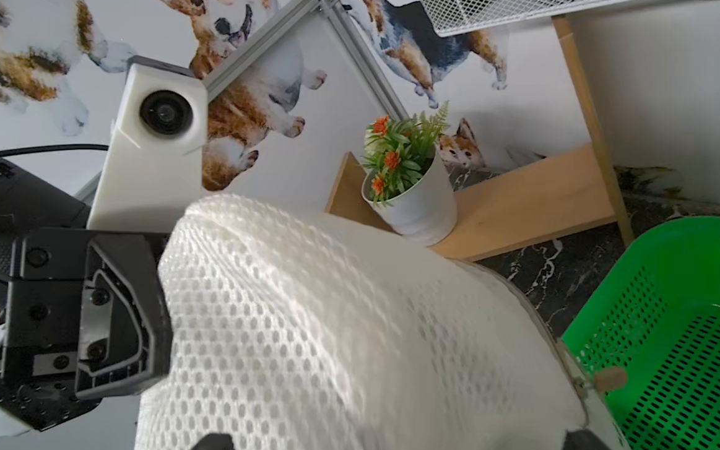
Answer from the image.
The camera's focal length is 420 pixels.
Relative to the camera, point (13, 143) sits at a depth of 63.4 centimetres.
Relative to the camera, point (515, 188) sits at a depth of 61.6 centimetres.
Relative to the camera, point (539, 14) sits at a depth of 35.8 centimetres.
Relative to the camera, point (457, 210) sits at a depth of 64.8 centimetres.
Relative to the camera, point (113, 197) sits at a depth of 21.8 centimetres.
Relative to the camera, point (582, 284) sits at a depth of 53.1 centimetres.
